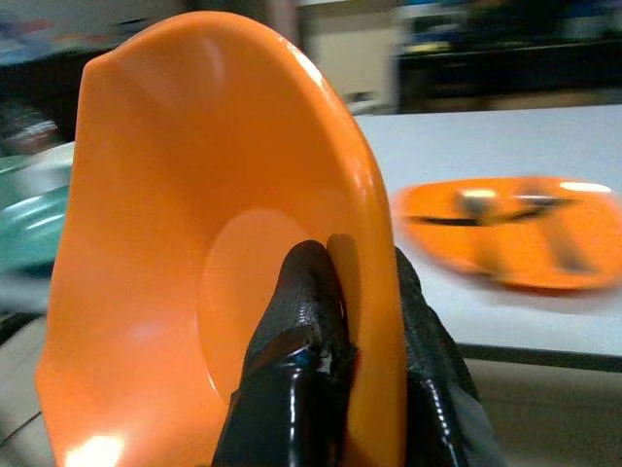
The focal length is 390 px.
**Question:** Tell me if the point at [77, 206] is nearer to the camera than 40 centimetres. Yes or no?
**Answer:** Yes

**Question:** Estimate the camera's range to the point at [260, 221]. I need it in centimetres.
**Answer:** 13.6 centimetres

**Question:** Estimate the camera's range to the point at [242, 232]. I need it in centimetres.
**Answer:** 14.6 centimetres

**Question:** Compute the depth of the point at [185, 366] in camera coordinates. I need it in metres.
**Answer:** 0.174 metres

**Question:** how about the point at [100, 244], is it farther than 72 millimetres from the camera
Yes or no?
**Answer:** Yes

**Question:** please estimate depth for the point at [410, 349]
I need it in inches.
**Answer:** 2.4 inches

